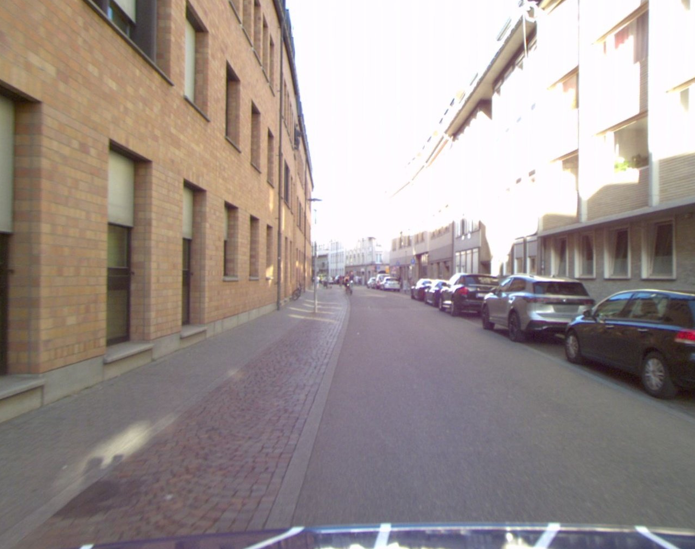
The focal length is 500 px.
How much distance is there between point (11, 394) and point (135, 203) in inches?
157

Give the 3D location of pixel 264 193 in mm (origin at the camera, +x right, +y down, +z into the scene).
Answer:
(-2974, -3022, 18856)

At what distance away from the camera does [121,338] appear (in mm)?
8944

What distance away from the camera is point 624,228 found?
1311cm

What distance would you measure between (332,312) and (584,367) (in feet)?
45.7

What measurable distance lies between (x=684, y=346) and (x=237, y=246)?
1185 cm

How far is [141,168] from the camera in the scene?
8868 millimetres

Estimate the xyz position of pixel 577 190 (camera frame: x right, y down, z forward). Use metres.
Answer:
(8.36, -3.05, 17.34)

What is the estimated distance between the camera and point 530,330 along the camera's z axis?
10862 mm

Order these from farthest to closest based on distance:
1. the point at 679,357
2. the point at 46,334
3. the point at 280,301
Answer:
the point at 280,301 > the point at 46,334 > the point at 679,357

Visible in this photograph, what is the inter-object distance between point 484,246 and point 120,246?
2223 cm

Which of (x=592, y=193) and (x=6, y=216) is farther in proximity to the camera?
(x=592, y=193)

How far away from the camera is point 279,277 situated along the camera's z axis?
70.5 ft

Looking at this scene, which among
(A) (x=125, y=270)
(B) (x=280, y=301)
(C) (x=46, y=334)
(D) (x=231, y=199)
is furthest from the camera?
(B) (x=280, y=301)

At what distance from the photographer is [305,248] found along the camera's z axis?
1756 inches

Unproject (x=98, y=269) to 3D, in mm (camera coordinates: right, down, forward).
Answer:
(-3469, -73, 7338)

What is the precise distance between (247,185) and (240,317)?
4.19 meters

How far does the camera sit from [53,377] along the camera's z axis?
6.37 meters

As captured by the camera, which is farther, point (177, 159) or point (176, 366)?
point (177, 159)

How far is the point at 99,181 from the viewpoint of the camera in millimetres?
7291

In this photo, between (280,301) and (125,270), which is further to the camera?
(280,301)

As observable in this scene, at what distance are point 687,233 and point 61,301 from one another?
12.1m

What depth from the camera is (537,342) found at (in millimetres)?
12722
